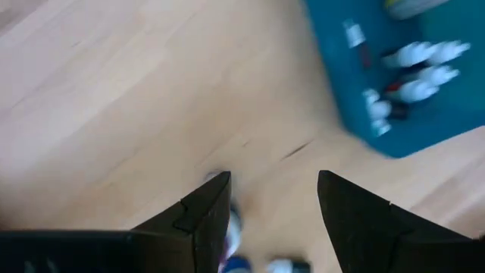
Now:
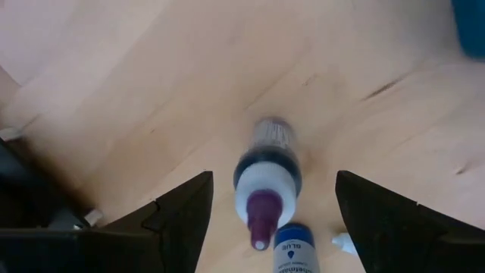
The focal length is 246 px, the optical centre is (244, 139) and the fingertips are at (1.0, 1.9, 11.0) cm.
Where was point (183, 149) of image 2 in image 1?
[141, 199]
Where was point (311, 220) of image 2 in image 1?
[251, 251]
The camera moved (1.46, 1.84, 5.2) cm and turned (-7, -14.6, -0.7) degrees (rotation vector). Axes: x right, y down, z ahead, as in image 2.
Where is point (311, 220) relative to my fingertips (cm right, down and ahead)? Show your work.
Match in image 1: (251, 251)
Lens distortion: small
Without the rotation = (251, 251) rotated by (7, 14.6, 0.7) degrees = (313, 220)
Parallax in x = 313 - 311 = 2 px, too small to triangulate
Estimated depth: about 21.7 cm
Right of the camera = (x - centre x) * depth / focal length = (311 - 244) * 21.7 / 246 = 5.9 cm
Down from the camera = (y - centre y) * depth / focal length = (220 - 139) * 21.7 / 246 = 7.1 cm
Offset = (right, down, depth) - fingertips = (5.9, 7.1, 21.7) - (1.0, 1.9, 11.0) = (4.9, 5.2, 10.7) cm
Would closing now pinch that exact spot? no
